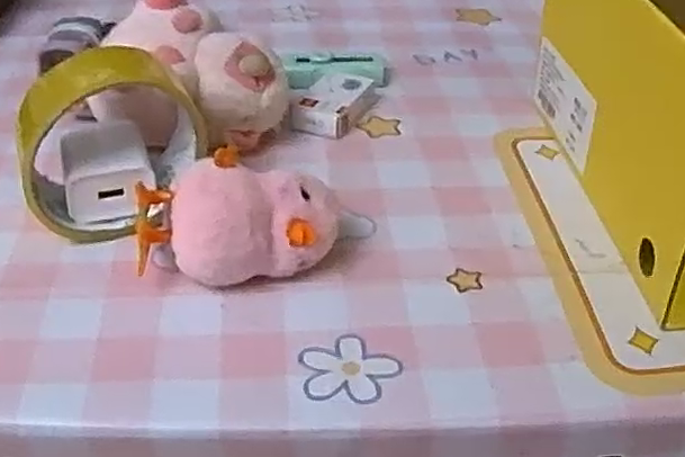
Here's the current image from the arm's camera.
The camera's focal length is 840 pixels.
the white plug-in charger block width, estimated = 45 mm
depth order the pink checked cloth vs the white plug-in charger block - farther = the white plug-in charger block
